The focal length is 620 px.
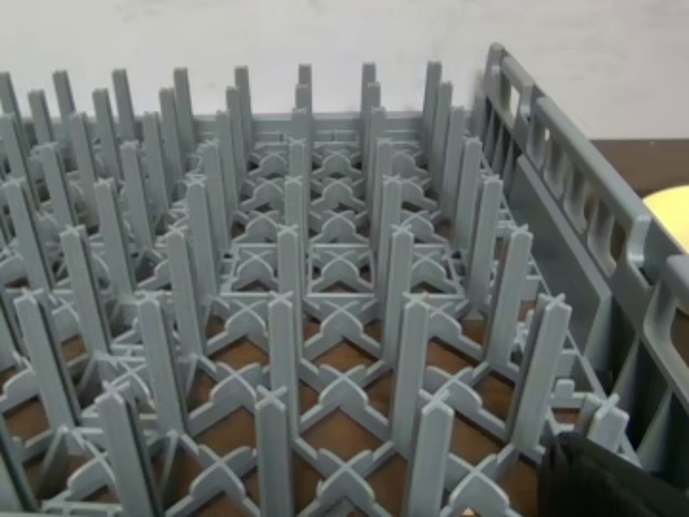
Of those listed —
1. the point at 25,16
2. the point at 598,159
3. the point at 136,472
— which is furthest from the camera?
the point at 25,16

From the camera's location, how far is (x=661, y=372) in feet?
0.89

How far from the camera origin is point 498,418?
1.016ft

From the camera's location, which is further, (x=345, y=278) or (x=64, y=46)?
(x=64, y=46)

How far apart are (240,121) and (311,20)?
113 millimetres

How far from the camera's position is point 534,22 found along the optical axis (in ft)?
1.82

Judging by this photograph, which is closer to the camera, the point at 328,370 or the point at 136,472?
the point at 136,472

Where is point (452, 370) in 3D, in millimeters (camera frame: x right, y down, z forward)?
(55, 58, 334)

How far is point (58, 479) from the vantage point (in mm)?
267

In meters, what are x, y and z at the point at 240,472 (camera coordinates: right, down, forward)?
(-0.045, 0.091, 0.265)

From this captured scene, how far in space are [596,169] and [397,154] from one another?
23.1cm

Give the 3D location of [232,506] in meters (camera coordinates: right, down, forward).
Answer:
(-0.046, 0.102, 0.254)

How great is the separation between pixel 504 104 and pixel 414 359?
29.9 centimetres

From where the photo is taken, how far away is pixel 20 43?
21.28 inches

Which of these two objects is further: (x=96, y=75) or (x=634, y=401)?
(x=96, y=75)

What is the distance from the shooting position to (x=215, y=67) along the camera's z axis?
56.2 centimetres

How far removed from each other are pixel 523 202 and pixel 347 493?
0.807ft

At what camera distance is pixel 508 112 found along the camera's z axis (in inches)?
18.89

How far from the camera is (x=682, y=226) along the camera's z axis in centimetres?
46.4

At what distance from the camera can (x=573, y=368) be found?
32.7cm

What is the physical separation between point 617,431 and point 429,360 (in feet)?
0.32

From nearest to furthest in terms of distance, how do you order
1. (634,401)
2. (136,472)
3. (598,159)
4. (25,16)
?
(136,472)
(634,401)
(598,159)
(25,16)

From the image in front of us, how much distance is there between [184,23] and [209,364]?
13.95 inches
